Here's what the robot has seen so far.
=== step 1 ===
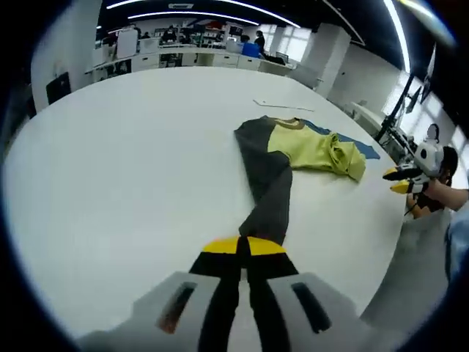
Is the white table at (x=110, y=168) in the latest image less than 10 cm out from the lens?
no
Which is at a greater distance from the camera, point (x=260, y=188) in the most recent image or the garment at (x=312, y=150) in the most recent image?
Of point (x=260, y=188) in the most recent image and the garment at (x=312, y=150) in the most recent image, the more distant from the viewpoint is the garment at (x=312, y=150) in the most recent image.
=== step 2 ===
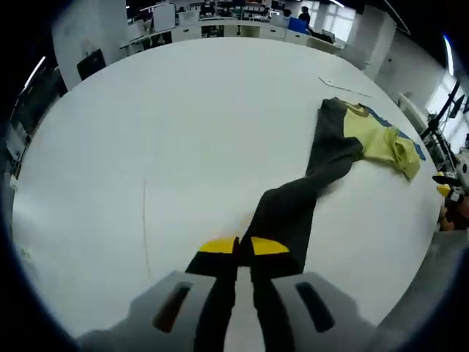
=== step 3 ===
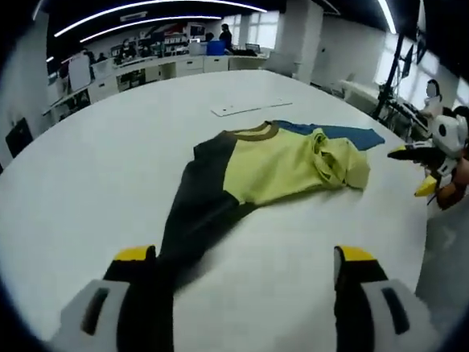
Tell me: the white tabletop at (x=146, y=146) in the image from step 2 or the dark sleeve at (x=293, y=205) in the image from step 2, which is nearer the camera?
Of the white tabletop at (x=146, y=146) in the image from step 2 and the dark sleeve at (x=293, y=205) in the image from step 2, the lower depth value goes to the dark sleeve.
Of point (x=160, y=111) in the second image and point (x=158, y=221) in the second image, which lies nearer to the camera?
Looking at point (x=160, y=111) in the second image and point (x=158, y=221) in the second image, what sits nearer the lens is point (x=158, y=221) in the second image.
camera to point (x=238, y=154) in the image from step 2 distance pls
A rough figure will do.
The z-distance from the camera to point (x=238, y=154) in the image from step 2 is 22 cm.
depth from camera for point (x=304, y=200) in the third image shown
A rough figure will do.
The depth of point (x=304, y=200) in the third image shown is 24 cm.
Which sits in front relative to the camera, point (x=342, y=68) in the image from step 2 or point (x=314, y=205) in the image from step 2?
From the camera's viewpoint, the closer of point (x=342, y=68) in the image from step 2 and point (x=314, y=205) in the image from step 2 is point (x=314, y=205) in the image from step 2.
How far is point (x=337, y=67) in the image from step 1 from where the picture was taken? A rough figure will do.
The range from the camera to point (x=337, y=67) in the image from step 1 is 292 cm.
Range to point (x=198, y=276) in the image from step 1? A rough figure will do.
Relative to the camera, point (x=198, y=276) in the image from step 1 sits at a depth of 6 cm.
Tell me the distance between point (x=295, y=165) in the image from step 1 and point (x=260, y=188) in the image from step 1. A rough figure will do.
Taking depth into account, point (x=295, y=165) in the image from step 1 and point (x=260, y=188) in the image from step 1 are 9 cm apart.
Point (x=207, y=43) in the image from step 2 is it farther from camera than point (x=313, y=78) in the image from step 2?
yes
